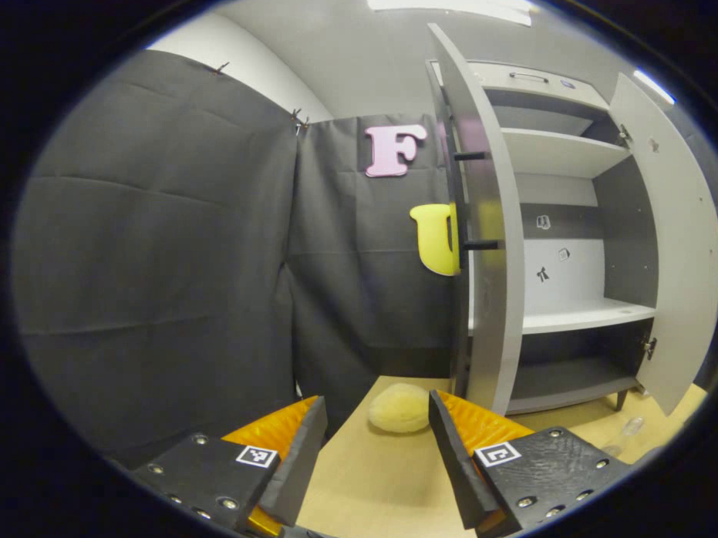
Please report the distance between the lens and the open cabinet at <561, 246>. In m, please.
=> About 0.587 m
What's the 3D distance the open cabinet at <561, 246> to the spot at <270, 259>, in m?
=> About 1.136 m
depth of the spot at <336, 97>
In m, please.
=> About 2.322 m
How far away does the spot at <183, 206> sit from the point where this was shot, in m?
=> About 0.660 m
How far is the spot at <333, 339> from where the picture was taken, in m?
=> About 1.136 m
